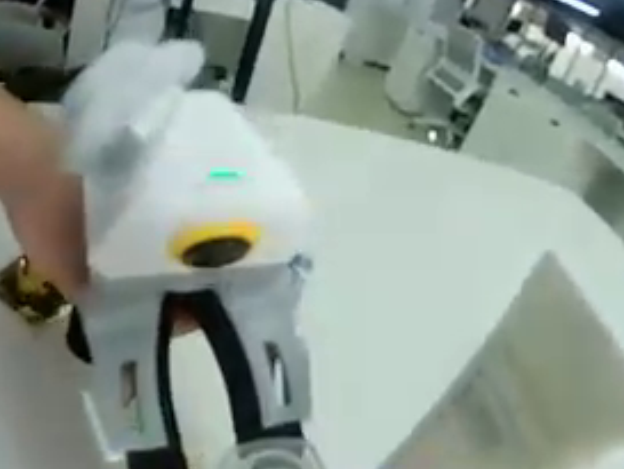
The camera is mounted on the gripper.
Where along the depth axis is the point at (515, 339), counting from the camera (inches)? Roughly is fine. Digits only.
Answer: 5
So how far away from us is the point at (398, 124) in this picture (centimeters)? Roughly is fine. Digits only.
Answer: 342
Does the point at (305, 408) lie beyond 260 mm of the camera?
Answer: no
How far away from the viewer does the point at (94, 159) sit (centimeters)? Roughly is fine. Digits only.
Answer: 14
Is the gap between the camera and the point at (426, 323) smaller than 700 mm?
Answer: yes
